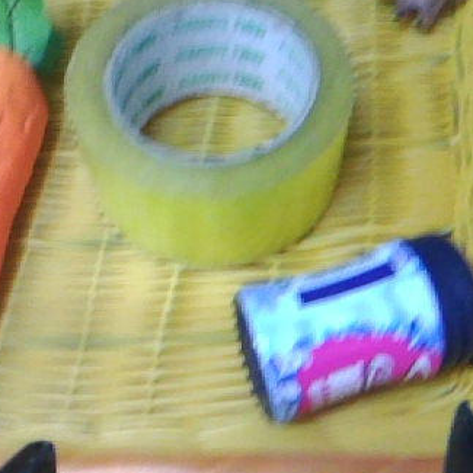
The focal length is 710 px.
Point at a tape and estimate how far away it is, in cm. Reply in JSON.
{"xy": [182, 40], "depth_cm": 30.6}
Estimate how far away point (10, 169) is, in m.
0.295
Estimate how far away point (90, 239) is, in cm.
30.5
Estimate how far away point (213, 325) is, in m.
0.283
